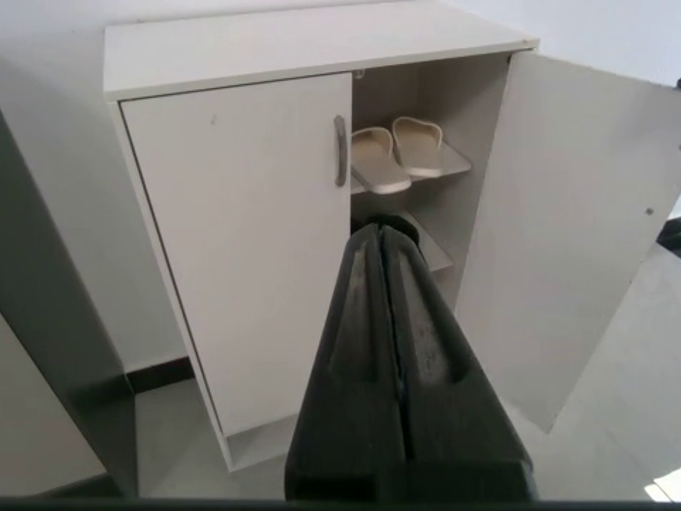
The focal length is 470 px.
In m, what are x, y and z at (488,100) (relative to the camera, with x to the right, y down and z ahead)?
(0.235, -0.247, 0.737)

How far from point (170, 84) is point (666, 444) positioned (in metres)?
1.157

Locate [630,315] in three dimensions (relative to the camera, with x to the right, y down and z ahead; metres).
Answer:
(0.763, 0.159, 1.207)

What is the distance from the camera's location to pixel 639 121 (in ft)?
1.872

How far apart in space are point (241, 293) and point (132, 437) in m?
0.552

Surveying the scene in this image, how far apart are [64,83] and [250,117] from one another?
0.361 meters

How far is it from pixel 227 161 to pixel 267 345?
33.2cm

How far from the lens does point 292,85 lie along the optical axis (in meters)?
0.536

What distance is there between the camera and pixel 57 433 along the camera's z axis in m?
0.721

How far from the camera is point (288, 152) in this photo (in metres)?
0.579

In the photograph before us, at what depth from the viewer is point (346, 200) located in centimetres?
65.0

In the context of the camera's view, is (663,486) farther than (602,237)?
Yes

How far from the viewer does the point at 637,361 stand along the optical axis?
3.584 feet

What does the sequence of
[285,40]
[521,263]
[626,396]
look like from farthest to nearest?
[626,396] → [521,263] → [285,40]

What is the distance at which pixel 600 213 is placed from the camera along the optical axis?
65.0 centimetres

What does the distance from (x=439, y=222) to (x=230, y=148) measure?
50.8 centimetres

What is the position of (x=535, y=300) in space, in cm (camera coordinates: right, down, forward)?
(33.7, 7.8, 79.8)

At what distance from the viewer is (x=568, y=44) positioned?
101.4 centimetres

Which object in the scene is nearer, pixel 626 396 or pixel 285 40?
pixel 285 40

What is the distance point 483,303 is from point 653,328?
23.33 inches

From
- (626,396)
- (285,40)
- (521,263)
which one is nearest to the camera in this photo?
(285,40)

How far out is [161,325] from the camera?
1026mm

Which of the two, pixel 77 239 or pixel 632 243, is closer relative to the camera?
pixel 632 243
